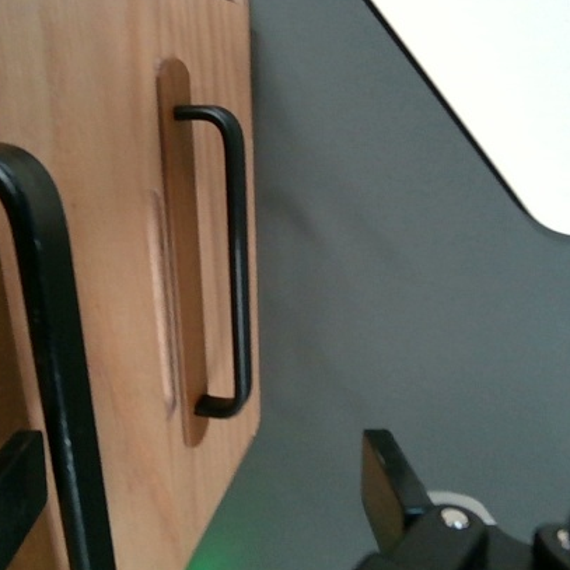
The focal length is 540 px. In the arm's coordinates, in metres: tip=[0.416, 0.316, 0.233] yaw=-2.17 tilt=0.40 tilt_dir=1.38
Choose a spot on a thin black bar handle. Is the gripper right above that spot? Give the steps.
Thin black bar handle: pixel (212, 406)
Where the gripper would land: (348, 232)
Gap right in the picture ≈ -0.051 m
Gap up in the picture ≈ -0.072 m
Picture right, in the arm's axes = (cos(yaw), sin(yaw)) = (cos(-2.17), sin(-2.17)) = (-0.564, -0.826)
Picture up, in the arm's axes = (-sin(yaw), cos(yaw)) = (0.826, -0.564)
Move = gap right * picture right + gap up * picture up = -0.051 * (-0.564, -0.826) + (-0.072) * (0.826, -0.564) = (-0.031, 0.083) m
Target = tip + move = (0.416, 0.316) + (-0.031, 0.083) = (0.385, 0.399) m
Distance to move = sqrt((-0.031)^2 + 0.083^2) = 0.089 m
Lined up (within 0.02 m)? 0.089 >= 0.02, so no
